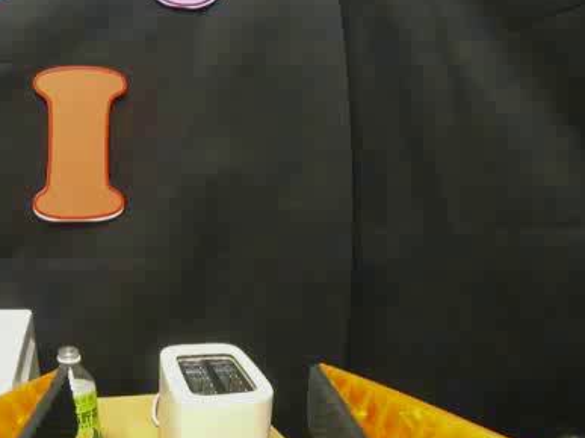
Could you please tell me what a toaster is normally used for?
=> Toasting slices of bread.
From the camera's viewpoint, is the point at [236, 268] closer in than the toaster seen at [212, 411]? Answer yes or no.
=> no
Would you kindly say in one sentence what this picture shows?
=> The picture shows a white toaster and a labelled plastic bottle in front of a dark backdrop decorated with an orange letter I, with orange gripper fingers at the bottom.
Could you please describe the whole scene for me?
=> A white toaster and a clear plastic bottle with a yellow-green label stand on a light tan surface, with part of a white object at the left edge. Behind them hangs a dark, fabric-like backdrop with an orange letter I on it and part of a purple shape at the top. Two orange, dark-edged gripper fingers reach in from the bottom of the view.
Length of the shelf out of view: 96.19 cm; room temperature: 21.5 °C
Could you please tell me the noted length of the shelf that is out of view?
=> 96.19 cm
